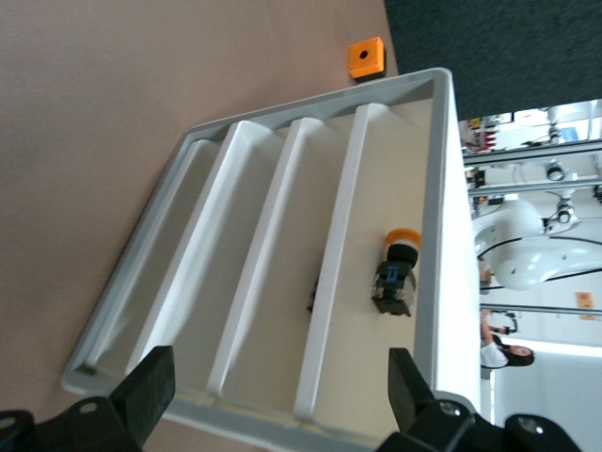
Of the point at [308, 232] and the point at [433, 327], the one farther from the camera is the point at [308, 232].
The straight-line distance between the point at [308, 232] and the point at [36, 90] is 25.2 centimetres.
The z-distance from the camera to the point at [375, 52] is 84.5 centimetres.
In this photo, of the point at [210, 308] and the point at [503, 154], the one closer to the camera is the point at [210, 308].
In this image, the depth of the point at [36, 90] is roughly 28.6 centimetres.
